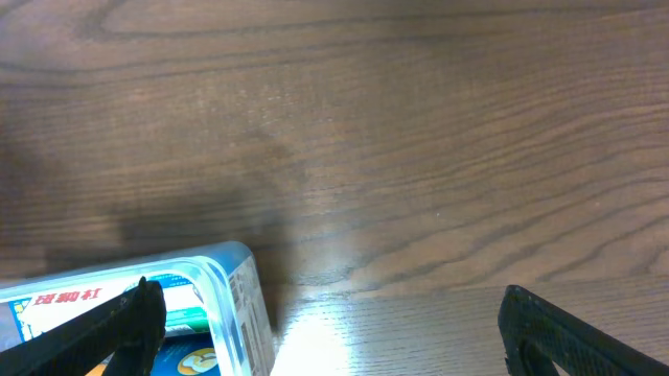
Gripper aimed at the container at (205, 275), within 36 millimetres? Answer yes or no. No
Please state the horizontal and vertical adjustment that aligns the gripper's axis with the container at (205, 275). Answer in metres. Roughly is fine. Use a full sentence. To line the gripper up with the container at (205, 275) in its own frame, it should move 0.07 metres left and 0.05 metres down.
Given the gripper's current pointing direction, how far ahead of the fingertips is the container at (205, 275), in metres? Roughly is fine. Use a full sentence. Projected onto the approach axis, the distance from the fingertips to the container at (205, 275) comes to 0.08 metres.
